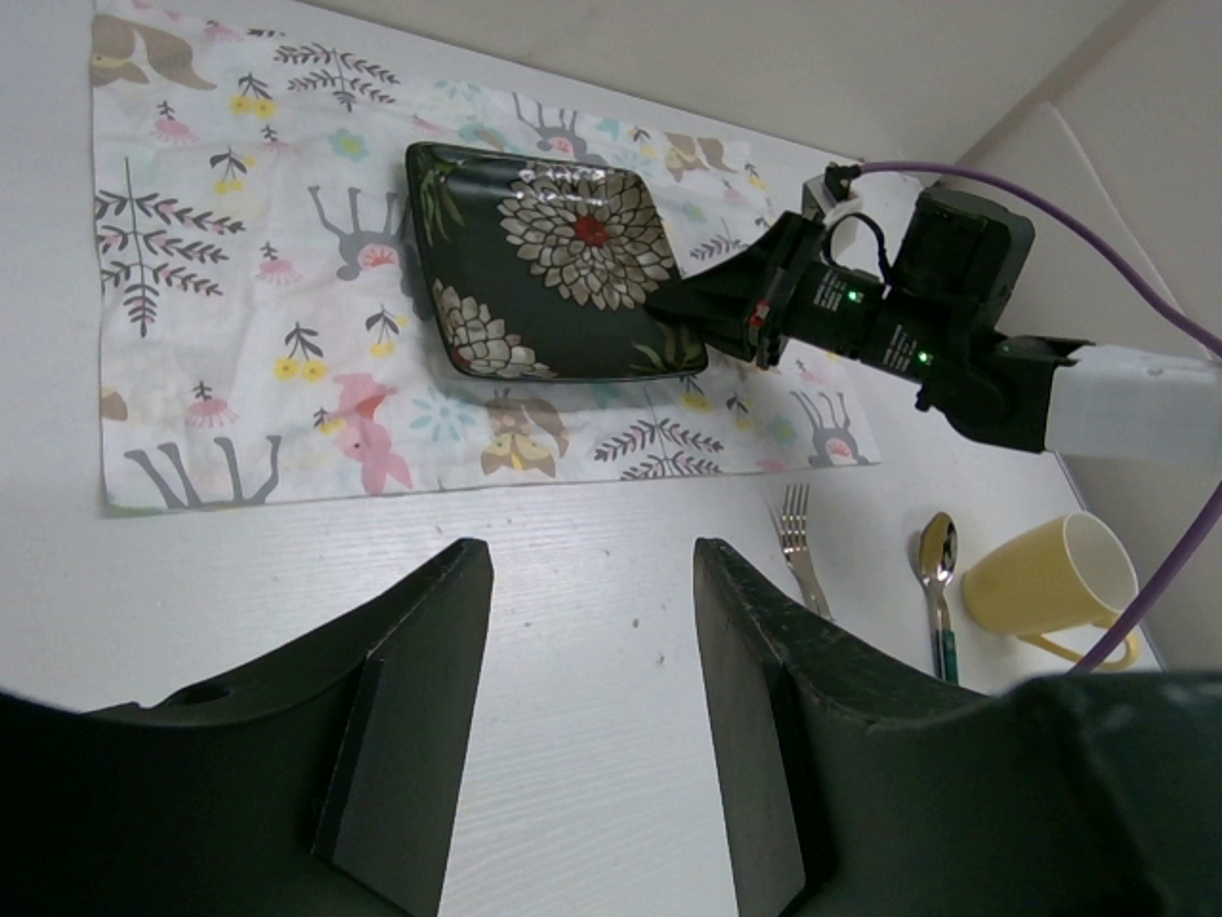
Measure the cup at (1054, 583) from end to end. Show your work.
True size ≈ 11.0 cm
Endpoints: (1006, 632), (1109, 530)
Size in the image = √((1109 - 1006)² + (632 - 530)²) = 145 px
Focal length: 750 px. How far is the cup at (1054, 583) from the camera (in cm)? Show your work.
Depth = focal length × true size / size in the image = 750 × 11.0 / 145 = 56.9 cm
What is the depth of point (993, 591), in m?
0.585
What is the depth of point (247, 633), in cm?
34.9
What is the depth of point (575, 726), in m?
0.407
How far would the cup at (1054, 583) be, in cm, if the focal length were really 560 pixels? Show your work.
Depth = focal length × true size / size in the image = 560 × 11.0 / 145 = 42.5 cm
